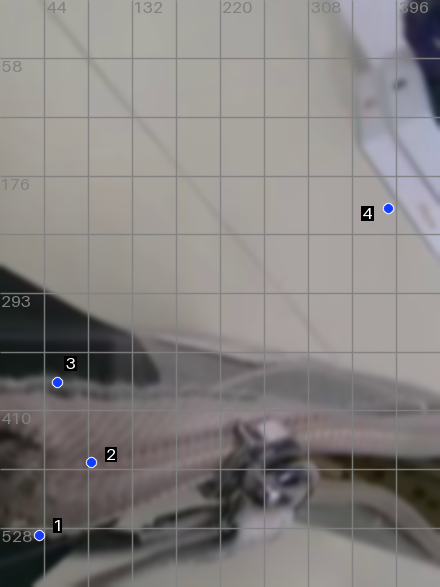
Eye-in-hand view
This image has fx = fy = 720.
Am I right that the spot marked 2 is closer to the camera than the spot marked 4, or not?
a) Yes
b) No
a
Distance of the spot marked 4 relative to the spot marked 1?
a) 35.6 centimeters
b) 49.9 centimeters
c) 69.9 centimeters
b
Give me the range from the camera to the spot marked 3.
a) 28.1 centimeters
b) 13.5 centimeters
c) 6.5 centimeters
c
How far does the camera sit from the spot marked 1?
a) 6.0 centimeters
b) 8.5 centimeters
a
